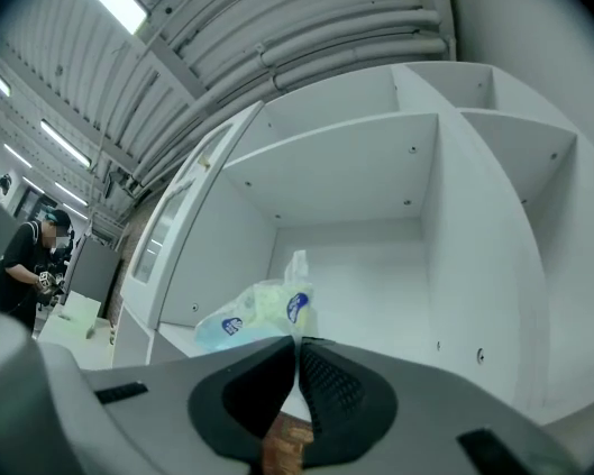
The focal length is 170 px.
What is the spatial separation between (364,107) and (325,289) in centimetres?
51.0

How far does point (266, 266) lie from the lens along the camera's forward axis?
45.0 centimetres

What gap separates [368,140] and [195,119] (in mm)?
2064

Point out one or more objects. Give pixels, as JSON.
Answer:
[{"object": "pack", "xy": [256, 309]}]

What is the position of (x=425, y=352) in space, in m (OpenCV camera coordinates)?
(0.235, 0.203, 0.224)

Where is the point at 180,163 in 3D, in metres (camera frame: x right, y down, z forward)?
(-1.230, -0.811, 1.543)

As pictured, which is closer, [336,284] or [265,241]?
[336,284]

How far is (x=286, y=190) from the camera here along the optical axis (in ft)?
1.17

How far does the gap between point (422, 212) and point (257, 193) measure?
1.191ft

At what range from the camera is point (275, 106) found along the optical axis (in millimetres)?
462

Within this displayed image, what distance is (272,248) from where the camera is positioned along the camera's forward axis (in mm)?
478

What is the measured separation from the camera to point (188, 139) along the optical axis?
4.134ft

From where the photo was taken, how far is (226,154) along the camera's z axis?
34.4 cm

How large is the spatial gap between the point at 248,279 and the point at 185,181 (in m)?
0.29

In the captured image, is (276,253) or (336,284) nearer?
(336,284)

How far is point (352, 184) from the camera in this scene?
1.015ft

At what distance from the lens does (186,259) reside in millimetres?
255

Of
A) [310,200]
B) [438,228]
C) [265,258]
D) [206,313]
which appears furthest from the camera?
[265,258]
